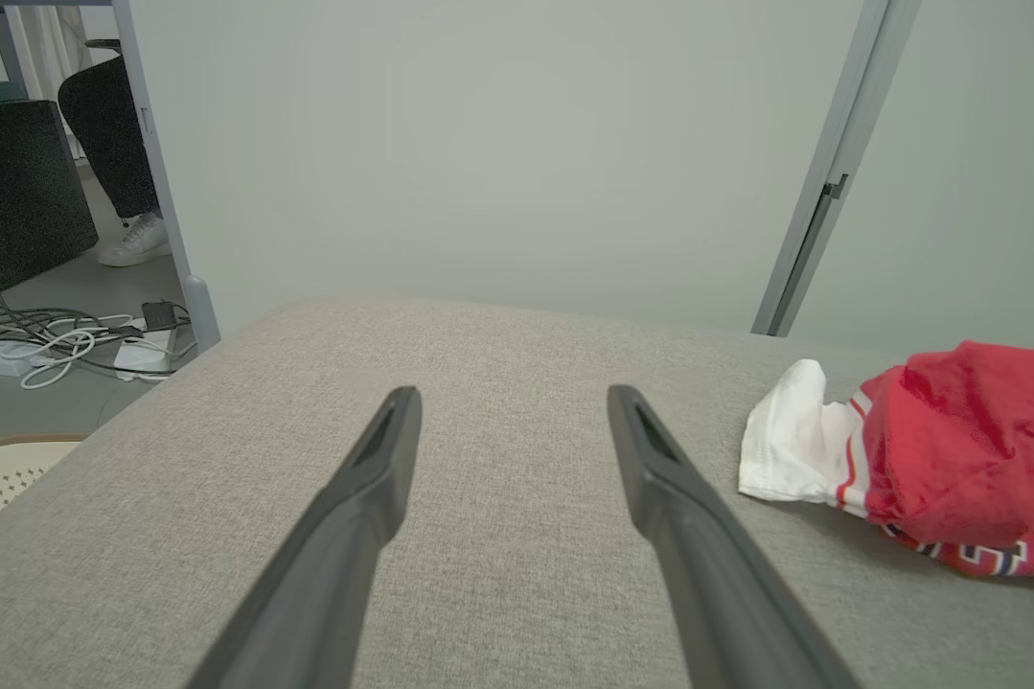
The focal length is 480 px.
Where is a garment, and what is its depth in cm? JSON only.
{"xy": [961, 453], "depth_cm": 20.5}
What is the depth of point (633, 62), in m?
0.612
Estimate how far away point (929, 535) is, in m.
0.207
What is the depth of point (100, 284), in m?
1.339
